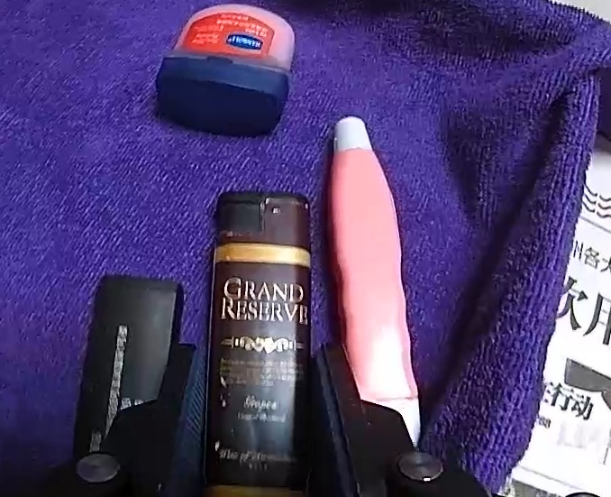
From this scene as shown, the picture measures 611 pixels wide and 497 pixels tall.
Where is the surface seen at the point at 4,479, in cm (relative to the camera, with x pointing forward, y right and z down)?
(11.2, -7.1, 5.7)

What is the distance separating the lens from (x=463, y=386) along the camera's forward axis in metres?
0.110

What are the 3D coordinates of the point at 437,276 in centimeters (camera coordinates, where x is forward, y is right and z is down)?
(13.9, 3.4, 0.7)

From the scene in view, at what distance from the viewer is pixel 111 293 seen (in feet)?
0.399

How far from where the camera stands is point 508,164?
0.138 m

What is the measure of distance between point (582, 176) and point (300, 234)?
0.069 metres

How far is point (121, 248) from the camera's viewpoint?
0.449 ft

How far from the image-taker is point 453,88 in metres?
0.157

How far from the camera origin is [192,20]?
149 millimetres

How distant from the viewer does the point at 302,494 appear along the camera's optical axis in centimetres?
11.0

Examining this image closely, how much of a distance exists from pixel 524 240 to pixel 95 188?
110 millimetres

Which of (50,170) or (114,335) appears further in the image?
(50,170)

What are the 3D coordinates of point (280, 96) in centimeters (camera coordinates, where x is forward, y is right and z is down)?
(14.0, -0.6, -3.9)

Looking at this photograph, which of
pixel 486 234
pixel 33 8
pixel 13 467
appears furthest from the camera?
pixel 33 8

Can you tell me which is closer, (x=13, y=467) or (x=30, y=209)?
(x=13, y=467)

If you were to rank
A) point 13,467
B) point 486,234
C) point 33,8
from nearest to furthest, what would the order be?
point 13,467 → point 486,234 → point 33,8

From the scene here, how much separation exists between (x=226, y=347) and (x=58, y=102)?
0.310ft

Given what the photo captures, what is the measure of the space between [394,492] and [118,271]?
3.54 inches

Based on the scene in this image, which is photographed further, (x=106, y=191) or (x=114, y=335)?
(x=106, y=191)

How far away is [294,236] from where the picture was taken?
5.15 inches

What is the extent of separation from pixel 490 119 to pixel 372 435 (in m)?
0.097

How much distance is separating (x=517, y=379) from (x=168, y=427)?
0.065m

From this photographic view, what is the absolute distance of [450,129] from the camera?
154mm
